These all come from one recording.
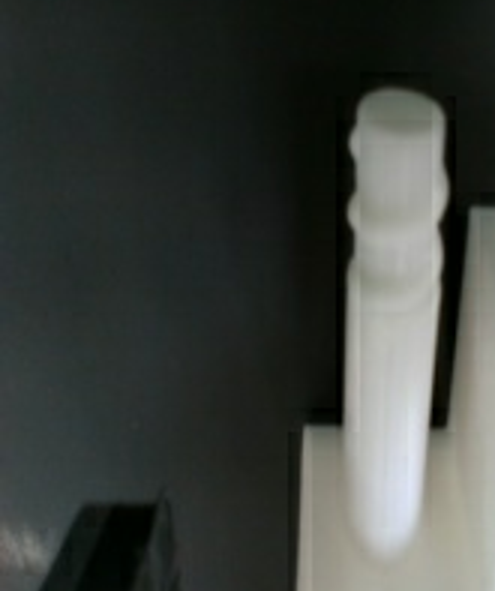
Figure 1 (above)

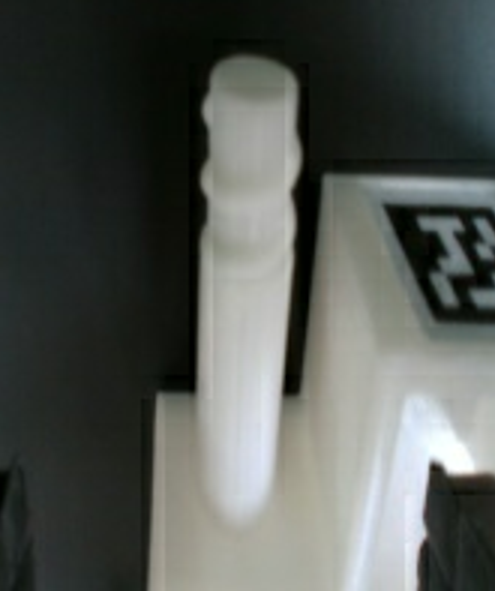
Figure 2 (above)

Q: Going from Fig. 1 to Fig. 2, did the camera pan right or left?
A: right
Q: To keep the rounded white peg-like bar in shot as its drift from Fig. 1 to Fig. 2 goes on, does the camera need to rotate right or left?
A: left
